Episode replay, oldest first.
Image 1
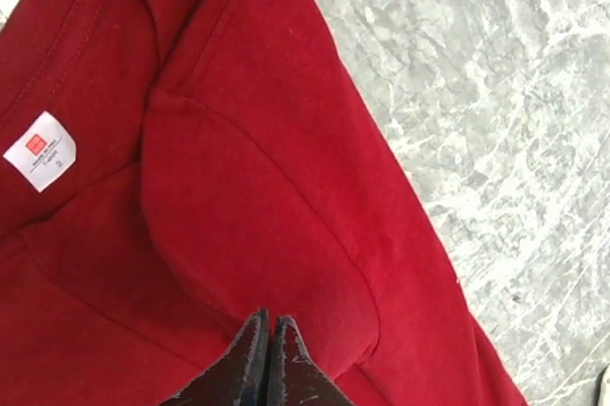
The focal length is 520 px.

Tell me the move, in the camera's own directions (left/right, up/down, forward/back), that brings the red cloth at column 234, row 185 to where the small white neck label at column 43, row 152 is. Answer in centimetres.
Left 7.7 centimetres; up 0.9 centimetres; back 3.5 centimetres

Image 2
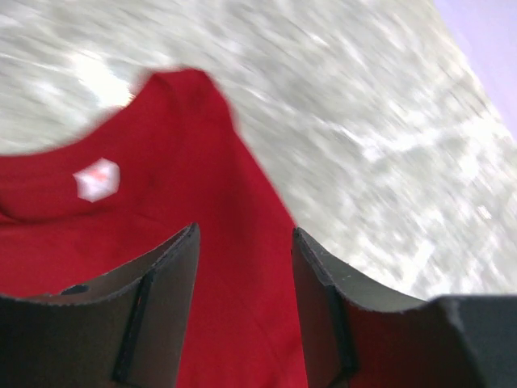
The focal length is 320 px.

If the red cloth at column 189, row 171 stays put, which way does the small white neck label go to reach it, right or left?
Right

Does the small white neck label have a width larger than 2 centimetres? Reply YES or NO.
YES

